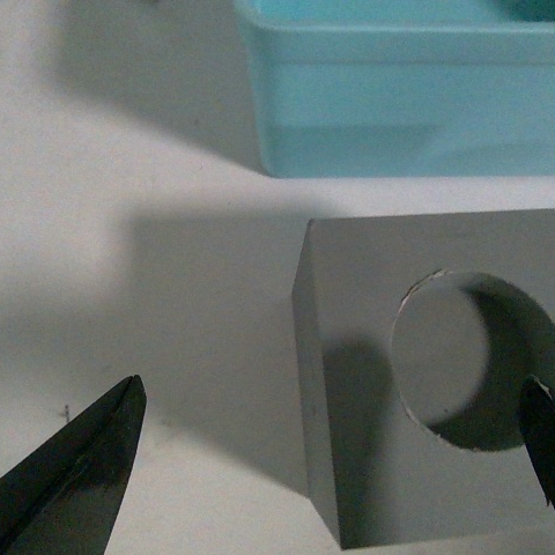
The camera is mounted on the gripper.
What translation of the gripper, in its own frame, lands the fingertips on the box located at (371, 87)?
The fingertips need to go 0.9in to the right, 1.9in up and 3.8in forward.
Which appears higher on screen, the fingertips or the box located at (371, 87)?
In the image, the box located at (371, 87) appears higher than the fingertips.
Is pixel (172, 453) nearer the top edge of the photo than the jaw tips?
No.
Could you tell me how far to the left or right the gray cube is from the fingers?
Should be 1.4in to the right.
